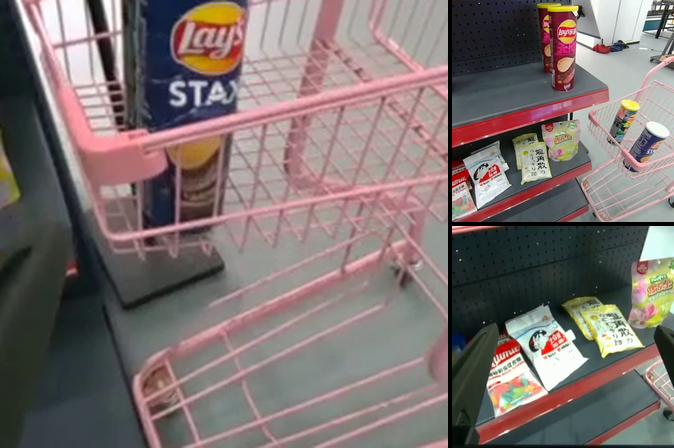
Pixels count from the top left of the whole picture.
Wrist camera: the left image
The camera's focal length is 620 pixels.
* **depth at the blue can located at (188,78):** 39.7 centimeters
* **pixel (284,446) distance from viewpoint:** 98.6 centimeters
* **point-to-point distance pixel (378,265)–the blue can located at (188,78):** 91.2 centimeters
